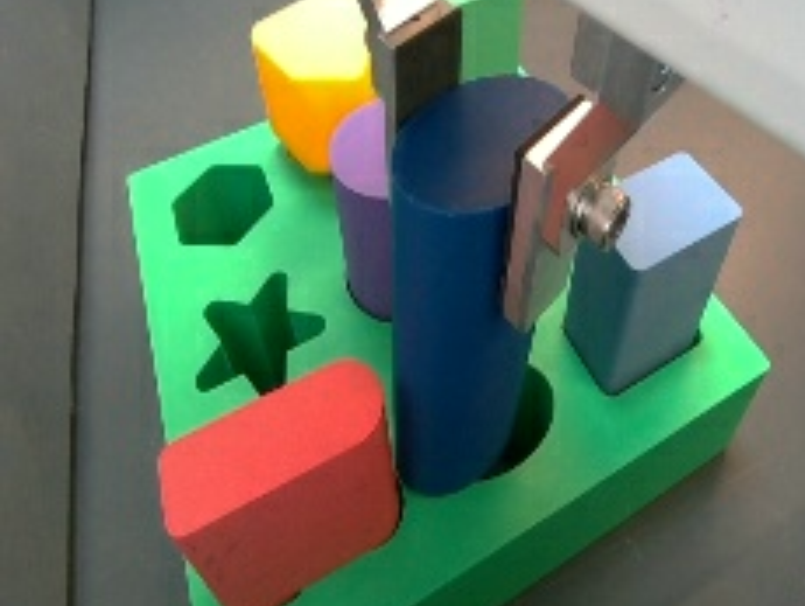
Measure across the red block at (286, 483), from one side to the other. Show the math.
Physical size ≈ 5.3 cm
Edge pixels: (249, 408), (329, 568)
Apparent size = √((329 - 249)² + (568 - 408)²) = 179 px
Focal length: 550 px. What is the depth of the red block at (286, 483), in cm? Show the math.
Distance from the camera = focal length × physical size / apparent size = 550 × 5.3 / 179 = 16.3 cm
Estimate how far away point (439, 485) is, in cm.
19.3
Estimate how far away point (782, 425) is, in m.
0.267
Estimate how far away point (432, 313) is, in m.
0.143
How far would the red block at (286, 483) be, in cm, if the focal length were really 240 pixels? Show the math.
Distance from the camera = focal length × physical size / apparent size = 240 × 5.3 / 179 = 7.1 cm
